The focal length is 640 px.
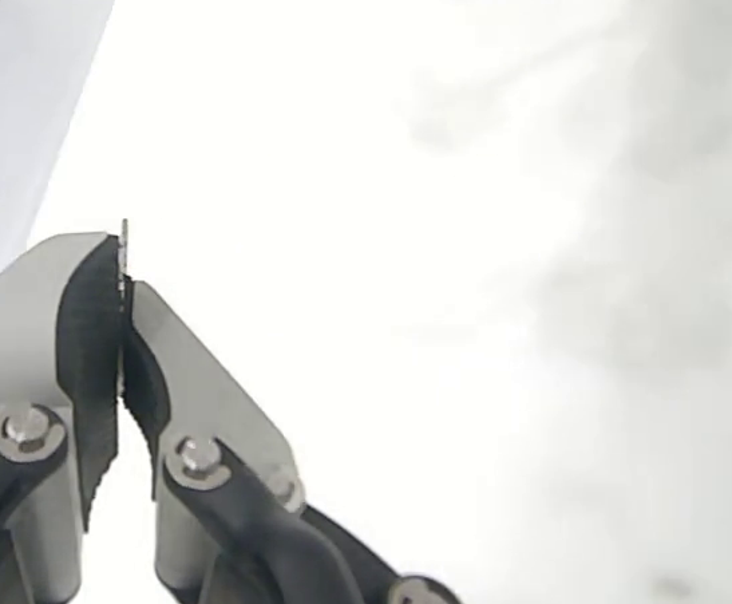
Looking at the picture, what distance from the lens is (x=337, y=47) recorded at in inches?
15.69

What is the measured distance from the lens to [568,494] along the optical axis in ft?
0.86

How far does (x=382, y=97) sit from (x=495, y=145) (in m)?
0.07

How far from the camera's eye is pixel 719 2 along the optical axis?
331mm

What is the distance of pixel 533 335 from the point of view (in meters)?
0.29

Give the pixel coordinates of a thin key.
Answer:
(123, 241)

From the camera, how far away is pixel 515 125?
0.34 m

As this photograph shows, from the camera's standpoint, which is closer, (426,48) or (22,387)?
(22,387)

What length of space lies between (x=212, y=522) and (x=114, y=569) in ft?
0.86

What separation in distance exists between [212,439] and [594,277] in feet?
0.77

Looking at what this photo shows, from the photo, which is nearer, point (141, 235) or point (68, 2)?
point (141, 235)

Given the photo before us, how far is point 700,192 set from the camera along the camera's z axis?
298mm

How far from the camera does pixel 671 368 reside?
0.890 feet

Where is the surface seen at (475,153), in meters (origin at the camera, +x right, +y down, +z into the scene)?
(0.050, -0.071, 0.337)

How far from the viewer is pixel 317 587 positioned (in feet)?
0.25

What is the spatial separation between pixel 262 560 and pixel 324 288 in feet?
0.84

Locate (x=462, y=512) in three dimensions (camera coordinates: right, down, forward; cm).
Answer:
(3.5, 8.0, 26.9)

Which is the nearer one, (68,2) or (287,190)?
(287,190)
